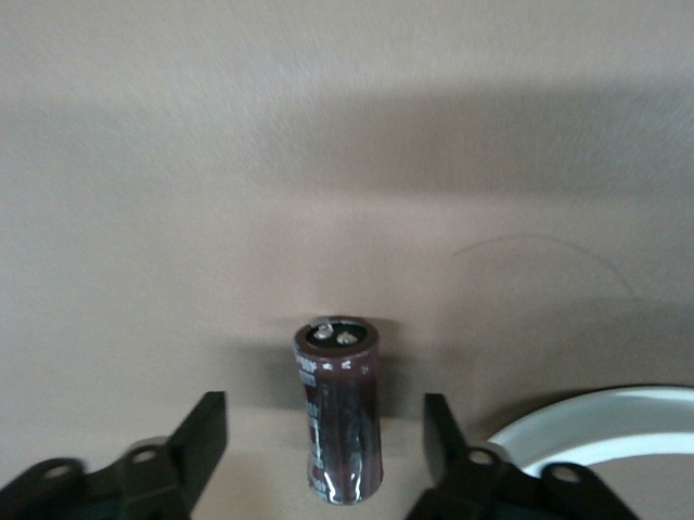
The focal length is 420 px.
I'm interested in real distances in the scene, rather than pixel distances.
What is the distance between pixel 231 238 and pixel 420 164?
0.073 meters

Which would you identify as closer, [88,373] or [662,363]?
[662,363]

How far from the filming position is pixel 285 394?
173 millimetres

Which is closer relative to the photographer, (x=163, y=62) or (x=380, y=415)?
(x=163, y=62)

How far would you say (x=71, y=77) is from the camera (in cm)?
14.5

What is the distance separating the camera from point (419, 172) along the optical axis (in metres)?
0.139

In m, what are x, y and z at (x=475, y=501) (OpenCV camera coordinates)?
(0.026, 0.049, 0.087)

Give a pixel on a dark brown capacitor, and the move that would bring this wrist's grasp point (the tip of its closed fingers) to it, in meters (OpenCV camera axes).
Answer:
(339, 407), offset (0.007, -0.014, -0.022)

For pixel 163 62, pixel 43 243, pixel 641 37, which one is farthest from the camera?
pixel 43 243

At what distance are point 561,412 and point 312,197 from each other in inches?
4.61

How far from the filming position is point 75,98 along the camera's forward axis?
0.147m

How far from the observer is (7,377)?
192mm

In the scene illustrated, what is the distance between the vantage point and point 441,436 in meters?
0.125

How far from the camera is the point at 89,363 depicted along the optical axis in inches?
7.20

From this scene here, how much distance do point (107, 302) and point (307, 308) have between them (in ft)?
0.277

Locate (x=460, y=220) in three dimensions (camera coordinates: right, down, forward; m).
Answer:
(0.037, -0.015, 0.141)

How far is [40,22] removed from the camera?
141mm

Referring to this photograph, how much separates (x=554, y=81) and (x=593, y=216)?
44mm
